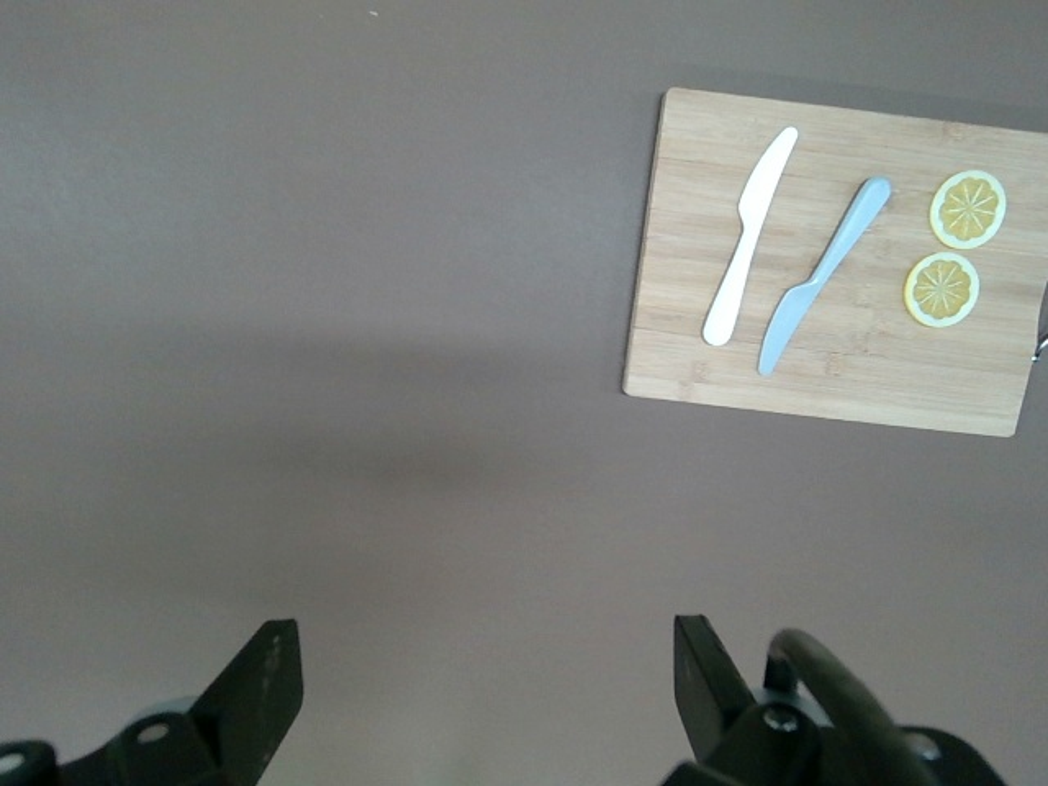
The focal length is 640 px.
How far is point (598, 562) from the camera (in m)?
0.553
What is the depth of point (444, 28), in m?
0.481
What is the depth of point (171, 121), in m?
0.491
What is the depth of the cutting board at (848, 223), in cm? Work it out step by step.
Real span ≈ 23.8 cm
Edges: (825, 415), (862, 112)
Span in pixels = √((862 - 825)² + (415 - 112)²) = 305 px
Distance = focal length × real span / span in pixels = 640 × 23.8 / 305 = 49.9 cm
